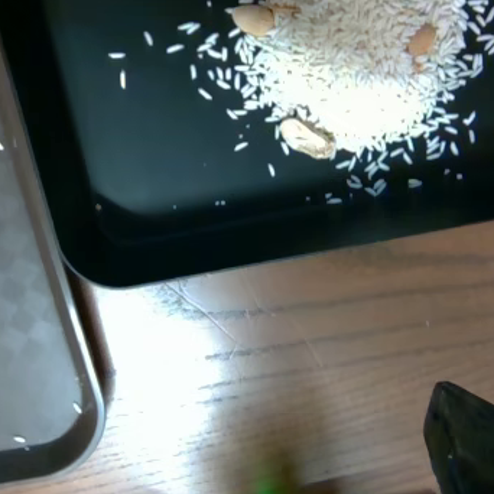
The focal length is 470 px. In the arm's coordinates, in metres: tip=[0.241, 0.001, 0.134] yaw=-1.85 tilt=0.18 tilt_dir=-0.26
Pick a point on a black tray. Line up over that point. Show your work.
Black tray: pixel (136, 156)
Going straight down, the gripper lands at: (186, 270)
Offset right in the picture: about -0.024 m
Offset up in the picture: about 0.048 m
Picture right, in the arm's axes = (cos(yaw), sin(yaw)) = (cos(-1.85), sin(-1.85)) = (-0.276, -0.961)
Picture up, in the arm's axes = (-sin(yaw), cos(yaw)) = (0.961, -0.276)
Move = offset right * picture right + offset up * picture up = -0.024 * (-0.276, -0.961) + 0.048 * (0.961, -0.276) = (0.053, 0.010) m
New position = tip + move = (0.241, 0.001) + (0.053, 0.010) = (0.294, 0.011) m
Distance to move = sqrt(0.053^2 + 0.010^2) = 0.054 m
Lined up already (within 0.02 m)? 0.054 >= 0.02, so no
